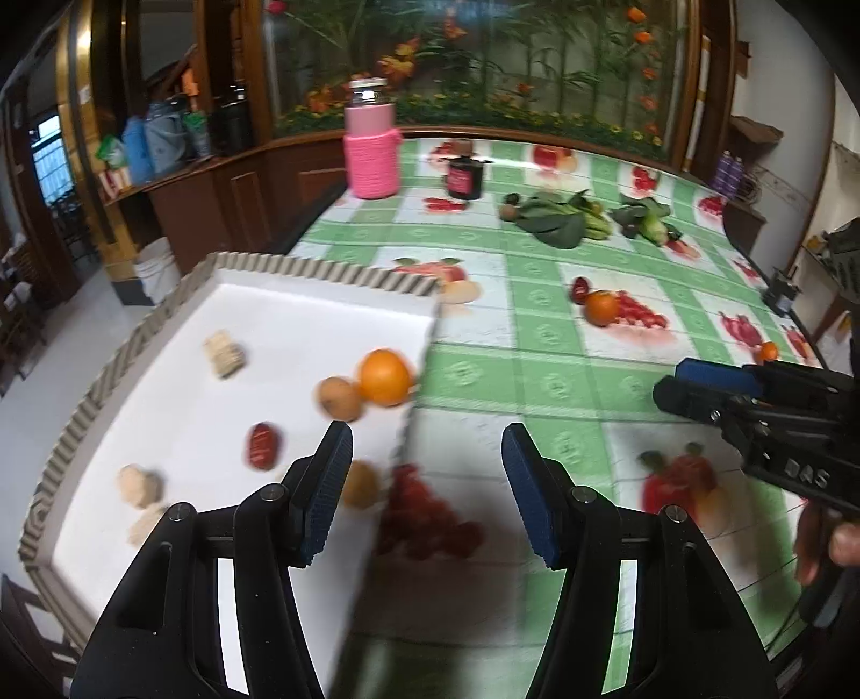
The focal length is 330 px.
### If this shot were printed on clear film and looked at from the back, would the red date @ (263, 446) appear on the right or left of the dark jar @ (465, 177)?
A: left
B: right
B

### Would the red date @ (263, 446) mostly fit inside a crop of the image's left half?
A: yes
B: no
A

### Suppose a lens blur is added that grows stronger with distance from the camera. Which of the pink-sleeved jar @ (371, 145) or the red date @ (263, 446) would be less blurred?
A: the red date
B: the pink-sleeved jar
A

